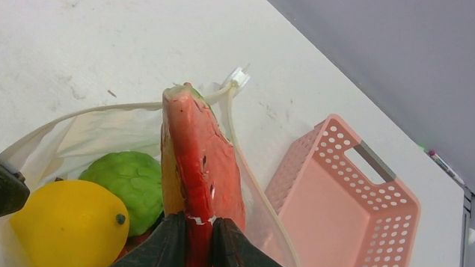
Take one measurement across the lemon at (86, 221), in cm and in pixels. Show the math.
Real size ≈ 6.0 cm
Opposite edges: (25, 251), (122, 204)
Apparent size = √((122 - 25)² + (251 - 204)²) = 108 px
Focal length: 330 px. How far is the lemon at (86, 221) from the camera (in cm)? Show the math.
Depth = focal length × real size / apparent size = 330 × 6.0 / 108 = 18.3 cm
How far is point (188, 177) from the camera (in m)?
0.121
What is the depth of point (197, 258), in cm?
13.0
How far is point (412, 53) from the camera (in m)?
0.580
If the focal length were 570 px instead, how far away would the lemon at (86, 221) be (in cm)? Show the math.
Depth = focal length × real size / apparent size = 570 × 6.0 / 108 = 31.7 cm
